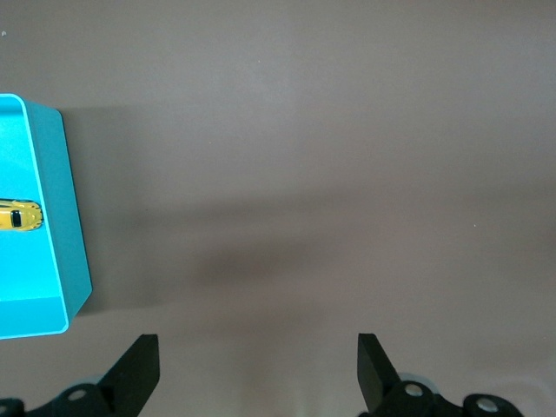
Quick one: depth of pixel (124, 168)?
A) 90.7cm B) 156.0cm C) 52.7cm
C)
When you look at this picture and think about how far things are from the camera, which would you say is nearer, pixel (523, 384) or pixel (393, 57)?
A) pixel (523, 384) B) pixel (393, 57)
B)
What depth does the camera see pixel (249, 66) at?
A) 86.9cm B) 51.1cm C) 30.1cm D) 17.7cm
B)
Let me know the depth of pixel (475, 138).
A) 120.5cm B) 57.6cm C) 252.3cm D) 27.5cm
B)
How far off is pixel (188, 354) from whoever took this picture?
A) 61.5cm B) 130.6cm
A)
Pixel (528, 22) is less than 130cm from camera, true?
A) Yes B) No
A)
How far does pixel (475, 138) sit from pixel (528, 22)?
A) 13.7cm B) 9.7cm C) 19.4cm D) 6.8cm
C)
